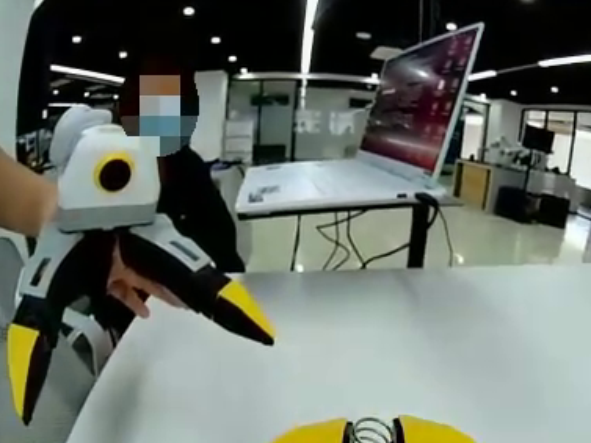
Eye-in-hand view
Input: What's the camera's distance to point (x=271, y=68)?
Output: around 5366 millimeters
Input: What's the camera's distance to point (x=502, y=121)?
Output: around 4895 millimeters
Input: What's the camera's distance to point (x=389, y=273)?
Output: around 530 millimeters
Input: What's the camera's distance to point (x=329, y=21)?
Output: around 3993 millimeters
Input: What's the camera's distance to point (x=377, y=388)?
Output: around 265 millimeters
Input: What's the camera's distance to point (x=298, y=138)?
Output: around 5587 millimeters
